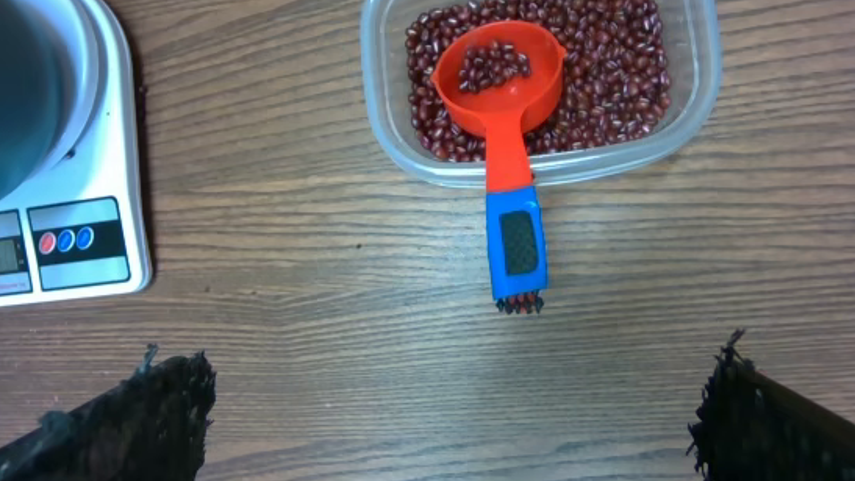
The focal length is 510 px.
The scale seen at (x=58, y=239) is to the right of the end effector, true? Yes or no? no
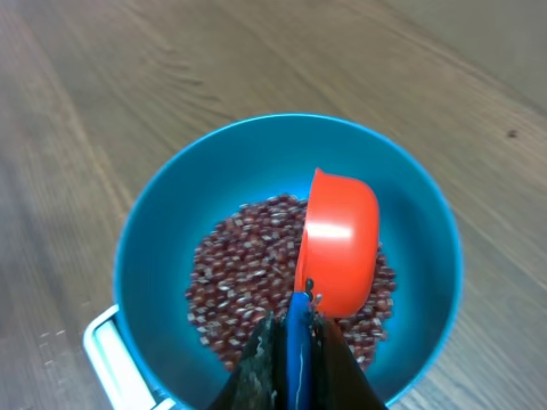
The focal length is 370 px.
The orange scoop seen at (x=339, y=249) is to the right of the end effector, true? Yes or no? yes
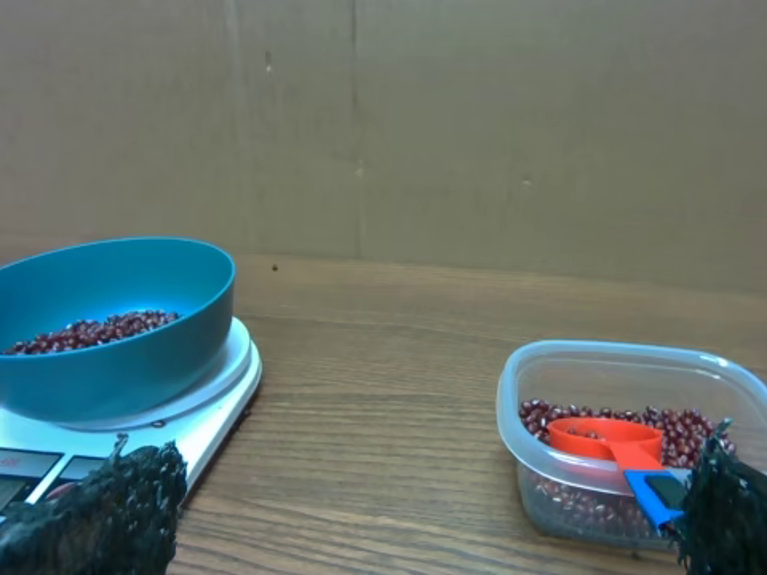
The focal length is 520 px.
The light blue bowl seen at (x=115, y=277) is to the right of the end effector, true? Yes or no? no
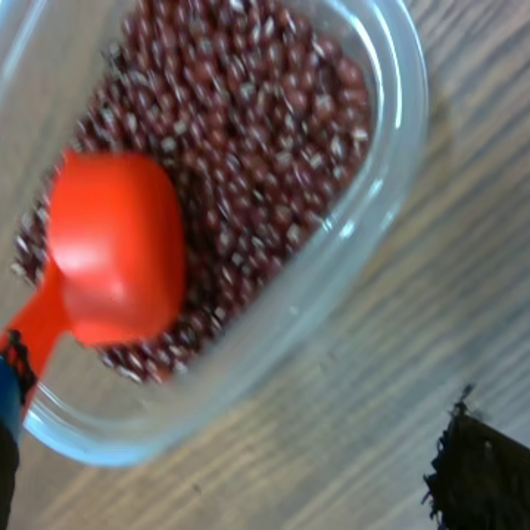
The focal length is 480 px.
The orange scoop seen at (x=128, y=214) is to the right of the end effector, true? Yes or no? no
